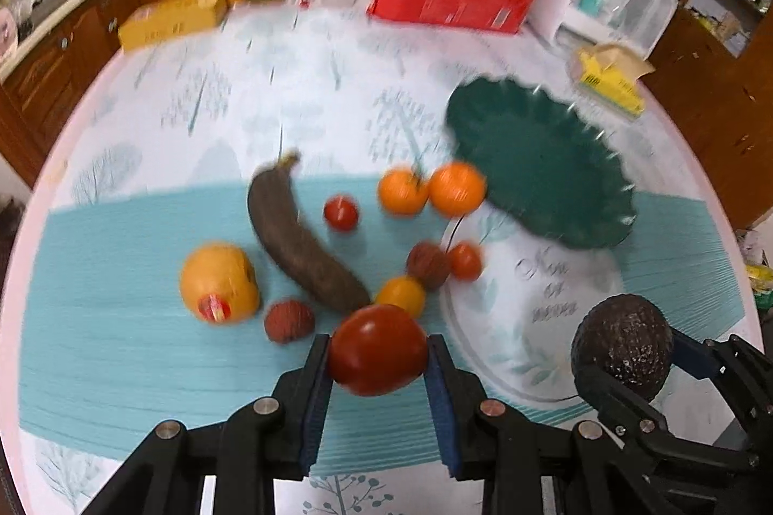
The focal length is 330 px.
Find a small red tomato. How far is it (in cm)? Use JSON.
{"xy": [341, 209], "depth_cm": 23.8}
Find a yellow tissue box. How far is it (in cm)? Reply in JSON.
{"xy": [182, 14], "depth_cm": 34.4}
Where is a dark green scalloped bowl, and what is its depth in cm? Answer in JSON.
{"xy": [550, 167], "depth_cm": 31.2}
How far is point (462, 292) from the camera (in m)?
0.246
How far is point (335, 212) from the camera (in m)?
0.237
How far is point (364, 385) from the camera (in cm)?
10.4
